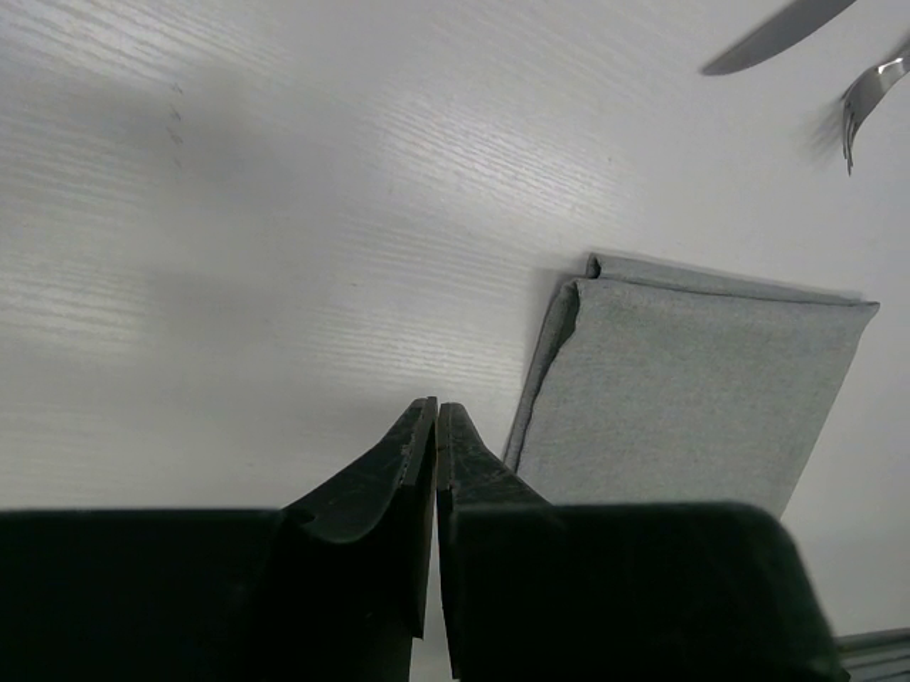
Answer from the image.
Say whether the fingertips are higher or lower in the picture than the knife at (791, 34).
lower
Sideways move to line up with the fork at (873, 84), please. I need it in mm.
right by 235 millimeters
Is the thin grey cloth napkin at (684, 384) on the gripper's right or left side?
right
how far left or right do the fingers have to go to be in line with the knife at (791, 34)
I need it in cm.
right by 17 centimeters
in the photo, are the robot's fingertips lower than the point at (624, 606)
no
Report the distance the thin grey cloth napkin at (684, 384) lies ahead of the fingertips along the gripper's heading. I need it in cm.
11 centimeters
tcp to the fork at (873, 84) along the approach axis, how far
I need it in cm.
22 centimeters
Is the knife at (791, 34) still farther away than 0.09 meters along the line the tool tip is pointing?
yes
